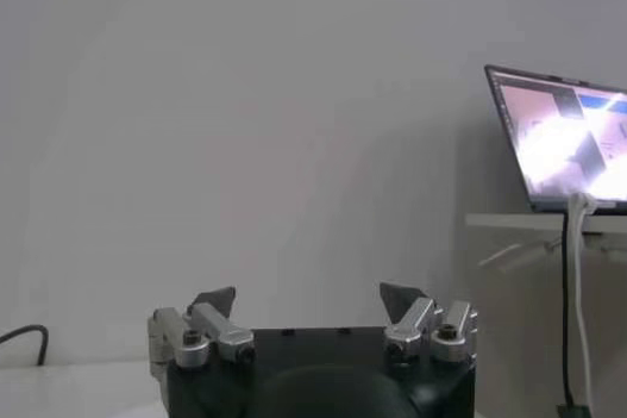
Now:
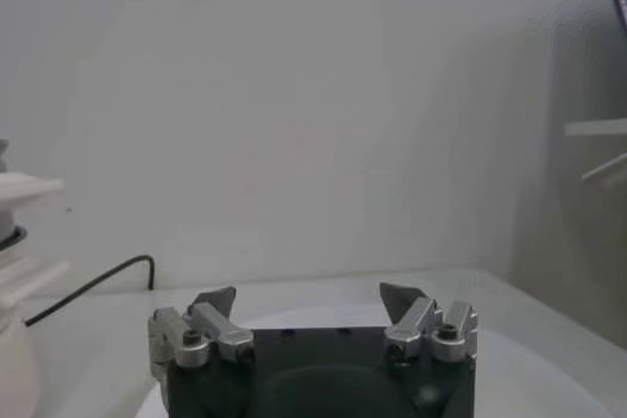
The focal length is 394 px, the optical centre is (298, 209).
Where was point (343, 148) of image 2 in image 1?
[264, 222]
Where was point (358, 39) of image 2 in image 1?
[284, 123]
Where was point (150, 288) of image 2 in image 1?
[39, 364]
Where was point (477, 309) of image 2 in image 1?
hidden
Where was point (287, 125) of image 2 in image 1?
[209, 197]
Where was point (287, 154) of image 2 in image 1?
[207, 225]
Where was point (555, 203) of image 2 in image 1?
[461, 285]
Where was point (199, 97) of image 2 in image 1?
[121, 162]
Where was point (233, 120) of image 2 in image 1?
[155, 188]
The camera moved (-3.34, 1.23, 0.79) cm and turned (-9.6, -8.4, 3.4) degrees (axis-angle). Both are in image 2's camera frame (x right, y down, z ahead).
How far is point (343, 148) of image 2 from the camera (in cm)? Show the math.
Match in image 1: (264, 222)
Lens distortion: small
Without the rotation = (264, 222) rotated by (9.6, 8.4, -3.4) degrees = (321, 156)
Disparity in x = 321 - 343 = -22 px
Pixels from centre = 321 - 298 = 23 px
Depth = (focal length * move right - pixels from centre * move ahead) / disparity = (394 * (-3.34) - 23 * 0.79) / (-22) = (-1315.96 - 18.17) / (-22) = -1334.13 / (-22) = 60.6 cm
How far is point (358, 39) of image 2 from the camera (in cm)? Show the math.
Match in image 1: (284, 123)
Lens distortion: small
Without the rotation = (284, 123) rotated by (9.6, 8.4, -3.4) degrees = (335, 49)
Disparity in x = 335 - 358 = -23 px
Pixels from centre = 335 - 298 = 37 px
Depth = (focal length * move right - pixels from centre * move ahead) / disparity = (394 * (-3.34) - 37 * 0.79) / (-23) = (-1315.96 - 29.23) / (-23) = -1345.19 / (-23) = 58.5 cm
